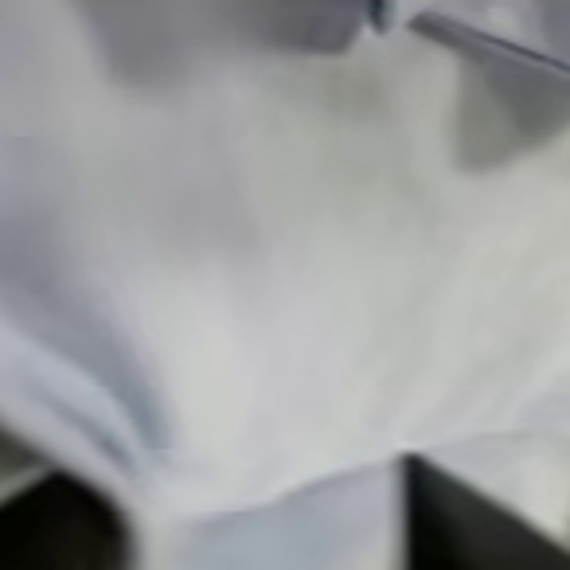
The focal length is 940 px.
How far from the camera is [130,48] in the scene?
151 mm

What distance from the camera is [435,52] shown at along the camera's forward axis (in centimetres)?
19.7

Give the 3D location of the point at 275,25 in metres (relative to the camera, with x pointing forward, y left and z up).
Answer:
(0.168, 0.002, 0.046)

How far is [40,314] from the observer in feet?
0.529

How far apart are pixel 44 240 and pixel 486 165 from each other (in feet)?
0.376

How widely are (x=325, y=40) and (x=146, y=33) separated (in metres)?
0.039

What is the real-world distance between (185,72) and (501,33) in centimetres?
8.2

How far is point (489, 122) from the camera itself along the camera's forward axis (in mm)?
220

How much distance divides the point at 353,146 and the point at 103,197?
0.058 metres

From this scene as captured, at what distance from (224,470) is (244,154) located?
7.4 centimetres

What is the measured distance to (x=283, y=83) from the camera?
0.573 ft

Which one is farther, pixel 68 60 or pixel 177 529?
pixel 177 529

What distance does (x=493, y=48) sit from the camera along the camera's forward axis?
209mm

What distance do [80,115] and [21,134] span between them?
0.010m

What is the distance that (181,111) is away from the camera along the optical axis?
0.162 meters

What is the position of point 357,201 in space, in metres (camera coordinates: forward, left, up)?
(0.202, -0.015, 0.018)

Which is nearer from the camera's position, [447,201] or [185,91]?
[185,91]

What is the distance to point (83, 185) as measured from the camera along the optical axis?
156mm

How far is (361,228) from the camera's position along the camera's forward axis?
206mm

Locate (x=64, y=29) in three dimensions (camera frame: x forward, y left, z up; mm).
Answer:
(142, 33, 38)

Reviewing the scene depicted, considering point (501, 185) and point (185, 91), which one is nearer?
point (185, 91)
